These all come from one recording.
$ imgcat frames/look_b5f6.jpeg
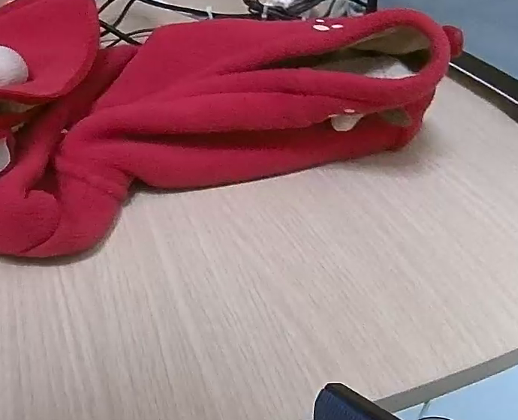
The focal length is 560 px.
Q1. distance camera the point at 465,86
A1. 58.1 cm or so.

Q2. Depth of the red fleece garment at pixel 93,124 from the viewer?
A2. It's roughly 33.8 cm from the lens.

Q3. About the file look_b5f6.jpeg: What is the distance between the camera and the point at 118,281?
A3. Its depth is about 28.1 cm.

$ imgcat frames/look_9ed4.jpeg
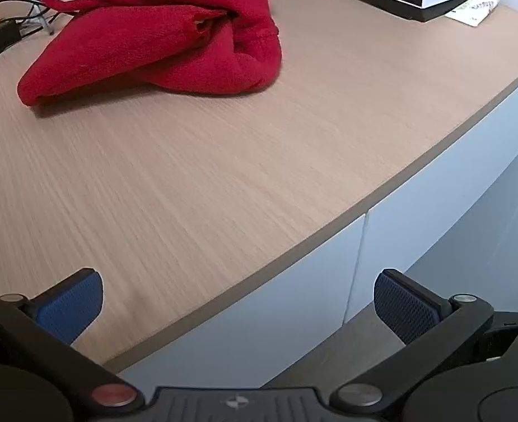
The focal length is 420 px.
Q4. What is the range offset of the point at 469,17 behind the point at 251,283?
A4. The point at 469,17 is 22.0 cm farther back.

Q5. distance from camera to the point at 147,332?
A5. Somewhere near 17.5 cm.

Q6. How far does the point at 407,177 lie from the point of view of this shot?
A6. 25.6 cm.

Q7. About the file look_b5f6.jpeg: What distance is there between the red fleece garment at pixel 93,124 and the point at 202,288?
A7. Around 13.3 cm.

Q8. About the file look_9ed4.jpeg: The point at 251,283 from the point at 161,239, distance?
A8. Roughly 5.3 cm.

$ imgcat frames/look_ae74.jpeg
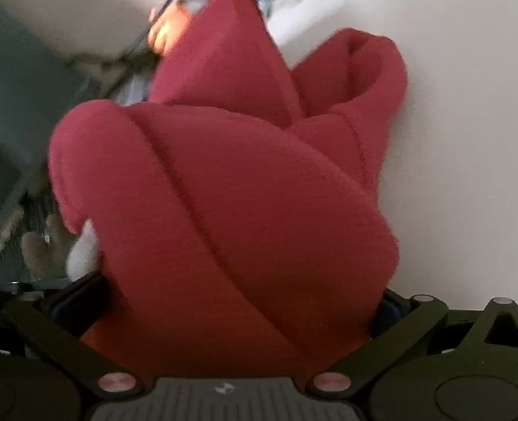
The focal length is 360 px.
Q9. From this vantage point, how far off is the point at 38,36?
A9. It's roughly 38.3 cm from the lens.

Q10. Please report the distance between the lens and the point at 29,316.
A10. 7.4 cm.

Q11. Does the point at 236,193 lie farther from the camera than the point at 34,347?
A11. yep

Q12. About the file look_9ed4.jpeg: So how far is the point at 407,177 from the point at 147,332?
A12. Somewhere around 18.2 cm.

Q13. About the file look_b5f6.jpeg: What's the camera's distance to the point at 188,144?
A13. Roughly 35.5 cm.

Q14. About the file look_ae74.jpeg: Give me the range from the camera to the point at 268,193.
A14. The point at 268,193 sits about 9.9 cm away.

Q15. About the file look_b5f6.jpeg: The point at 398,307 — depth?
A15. I'd say 27.8 cm.

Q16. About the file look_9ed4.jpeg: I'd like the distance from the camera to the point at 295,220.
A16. Estimated at 22.0 cm.

